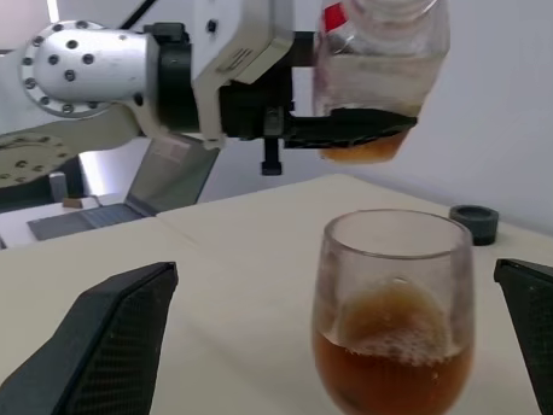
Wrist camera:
Measured from the camera, the bottle at (383,50) is 19.5 centimeters away.
Of the point at (258,326) and the little drink at (355,151), the one nearer the lens is the little drink at (355,151).
The bottle at (383,50) lies at a distance from the little drink at (355,151) of about 7.3 centimeters.
The vector from the point at (324,31) to the point at (304,132) has a length of 5.5 centimeters.
The estimated depth of the point at (383,346) from the camera is 17.3 centimeters.
Comparing how far the point at (324,31) and the point at (139,326) are from the camera, the nearer is the point at (139,326).
